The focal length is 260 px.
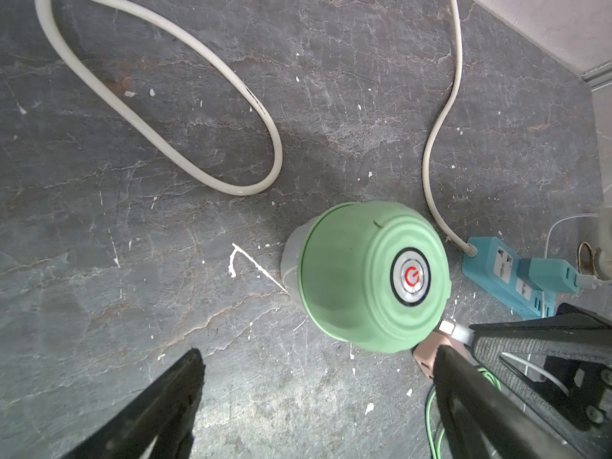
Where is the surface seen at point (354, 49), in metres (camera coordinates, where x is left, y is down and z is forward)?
(-0.053, -0.187, 0.274)

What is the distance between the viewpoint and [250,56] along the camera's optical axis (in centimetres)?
22.8

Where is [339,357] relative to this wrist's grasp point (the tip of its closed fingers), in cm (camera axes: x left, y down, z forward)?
(-2.7, 6.5, 14.6)

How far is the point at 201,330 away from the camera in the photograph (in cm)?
20.0

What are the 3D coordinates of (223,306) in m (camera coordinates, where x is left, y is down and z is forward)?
(0.063, 0.056, 0.207)

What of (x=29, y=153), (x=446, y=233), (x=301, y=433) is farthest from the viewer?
(x=446, y=233)

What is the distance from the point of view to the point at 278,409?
21.8cm

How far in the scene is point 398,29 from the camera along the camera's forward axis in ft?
0.993

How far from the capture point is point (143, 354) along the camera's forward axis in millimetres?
186

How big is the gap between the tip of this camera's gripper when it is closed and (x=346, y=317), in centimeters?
4.1

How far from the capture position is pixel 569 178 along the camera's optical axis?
456 millimetres

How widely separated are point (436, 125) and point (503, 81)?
20.8cm

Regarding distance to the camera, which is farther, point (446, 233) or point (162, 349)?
point (446, 233)

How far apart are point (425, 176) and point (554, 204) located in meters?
0.321

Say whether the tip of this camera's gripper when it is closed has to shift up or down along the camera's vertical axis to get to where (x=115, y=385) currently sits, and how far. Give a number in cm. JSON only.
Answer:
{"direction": "down", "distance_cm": 4.9}

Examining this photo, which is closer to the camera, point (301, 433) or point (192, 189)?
point (192, 189)

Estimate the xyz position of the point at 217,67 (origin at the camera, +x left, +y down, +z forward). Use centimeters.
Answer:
(7.1, -12.4, 20.9)

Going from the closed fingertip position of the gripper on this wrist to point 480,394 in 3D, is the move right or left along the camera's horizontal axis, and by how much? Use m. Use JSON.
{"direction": "right", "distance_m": 0.043}

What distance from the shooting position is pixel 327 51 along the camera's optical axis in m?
0.260

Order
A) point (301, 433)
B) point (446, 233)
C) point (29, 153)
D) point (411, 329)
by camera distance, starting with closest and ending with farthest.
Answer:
point (411, 329)
point (29, 153)
point (301, 433)
point (446, 233)

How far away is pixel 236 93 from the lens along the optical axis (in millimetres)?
221

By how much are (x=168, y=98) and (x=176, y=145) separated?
35 millimetres

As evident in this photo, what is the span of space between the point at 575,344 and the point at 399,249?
4.42 inches

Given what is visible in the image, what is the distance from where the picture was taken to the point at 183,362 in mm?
89

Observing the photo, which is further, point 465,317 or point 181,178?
point 465,317

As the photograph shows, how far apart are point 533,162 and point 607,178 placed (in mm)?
331

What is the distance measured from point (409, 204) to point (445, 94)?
0.534ft
